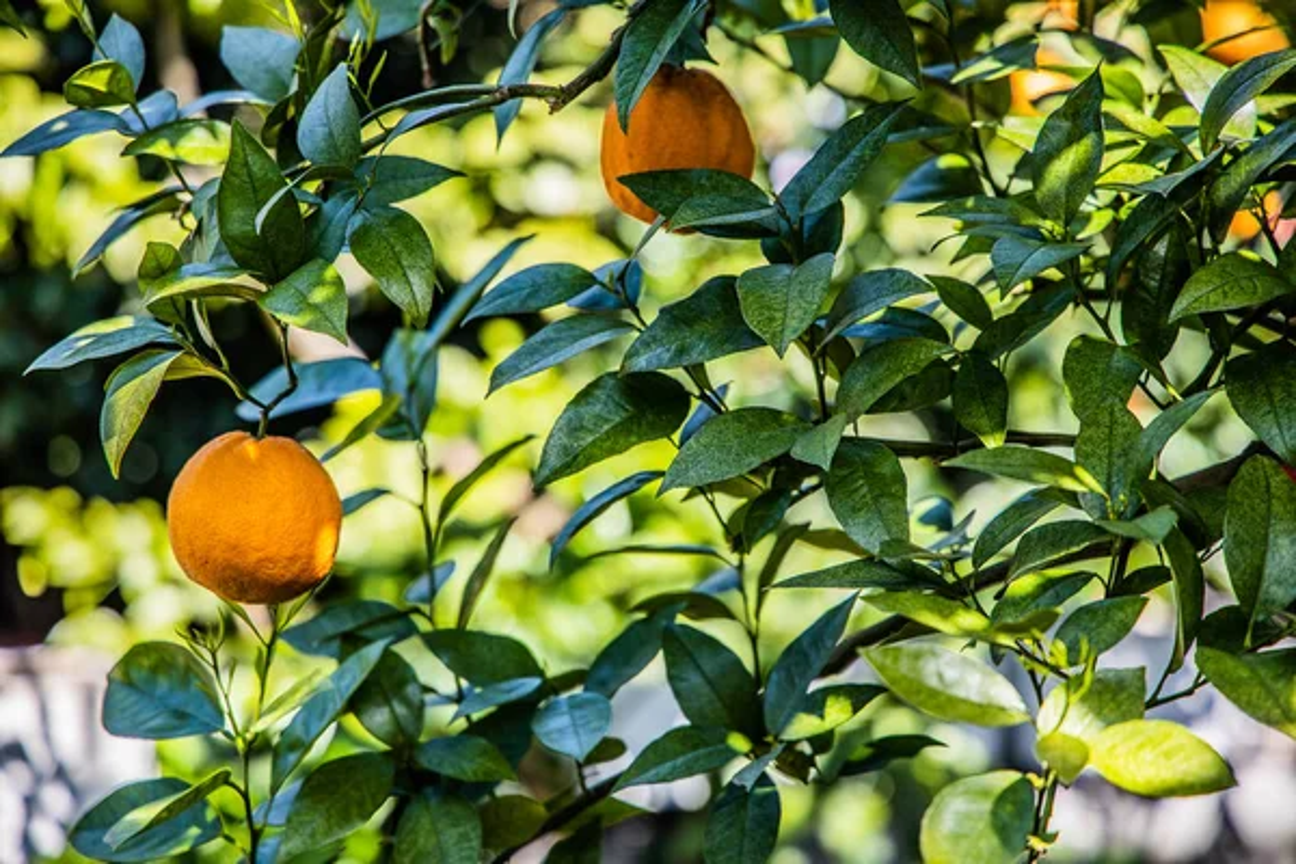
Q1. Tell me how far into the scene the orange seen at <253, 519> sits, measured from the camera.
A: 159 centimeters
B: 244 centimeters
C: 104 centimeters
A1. C

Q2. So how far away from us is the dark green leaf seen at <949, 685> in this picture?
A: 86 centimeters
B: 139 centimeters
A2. A

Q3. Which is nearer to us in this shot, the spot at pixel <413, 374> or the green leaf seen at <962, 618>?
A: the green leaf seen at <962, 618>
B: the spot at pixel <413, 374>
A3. A

